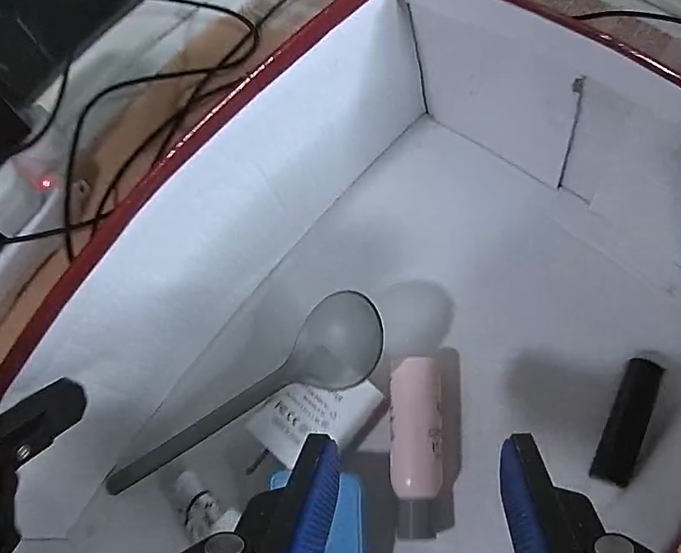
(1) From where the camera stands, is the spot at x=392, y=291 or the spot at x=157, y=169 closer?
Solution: The spot at x=157, y=169.
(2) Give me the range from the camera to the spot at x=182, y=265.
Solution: About 0.199 m.
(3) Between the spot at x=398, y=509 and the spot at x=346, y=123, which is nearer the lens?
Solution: The spot at x=398, y=509.
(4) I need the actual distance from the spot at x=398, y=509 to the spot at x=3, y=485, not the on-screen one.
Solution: About 0.142 m.
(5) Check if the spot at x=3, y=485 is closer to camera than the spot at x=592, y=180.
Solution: Yes.
